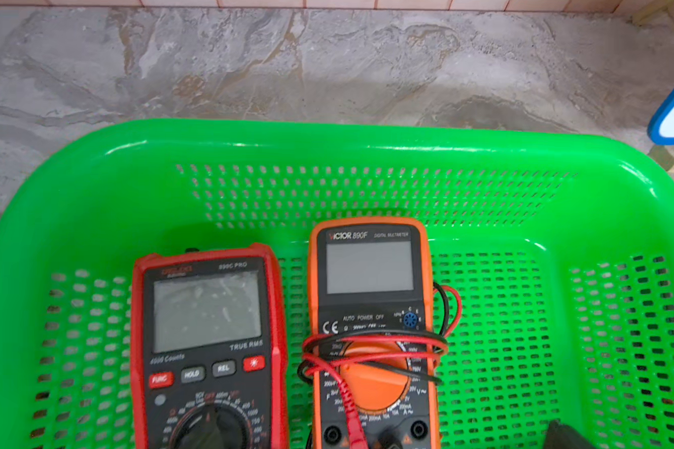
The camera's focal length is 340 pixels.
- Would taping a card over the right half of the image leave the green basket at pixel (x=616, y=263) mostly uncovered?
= no
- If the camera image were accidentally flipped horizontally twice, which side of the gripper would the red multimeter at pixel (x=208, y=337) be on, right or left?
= left
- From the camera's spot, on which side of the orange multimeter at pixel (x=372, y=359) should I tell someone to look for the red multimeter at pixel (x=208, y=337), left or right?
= left
